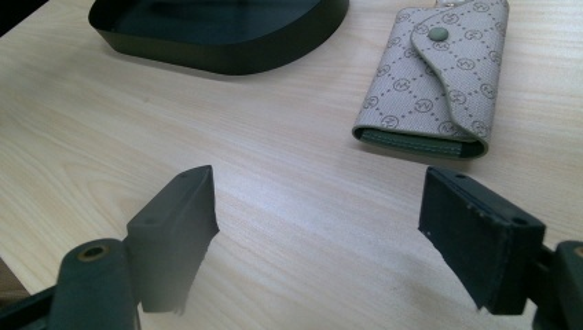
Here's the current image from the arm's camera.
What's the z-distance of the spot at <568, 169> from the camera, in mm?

Approx. 136 mm.

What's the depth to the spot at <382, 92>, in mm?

Approx. 163 mm.

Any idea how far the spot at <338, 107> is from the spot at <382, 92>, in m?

Approx. 0.035 m.

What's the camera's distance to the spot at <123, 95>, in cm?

Approx. 27.0 cm.

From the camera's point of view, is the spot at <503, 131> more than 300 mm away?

Nope.

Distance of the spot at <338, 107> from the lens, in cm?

Approx. 19.3 cm.

